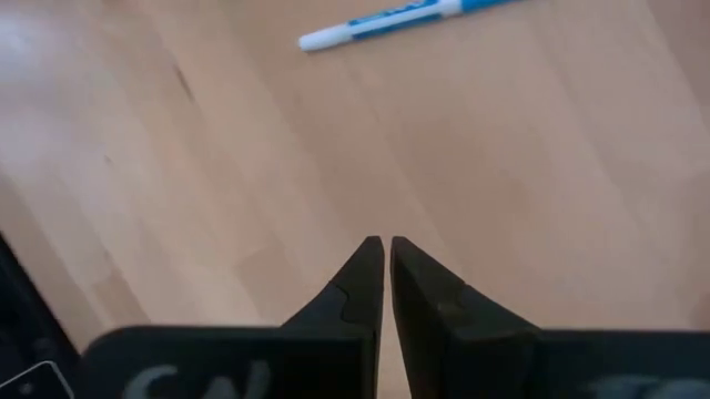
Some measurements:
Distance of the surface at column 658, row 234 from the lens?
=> about 18.7 cm
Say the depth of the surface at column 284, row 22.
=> about 21.4 cm
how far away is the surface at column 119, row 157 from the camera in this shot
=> about 26.1 cm
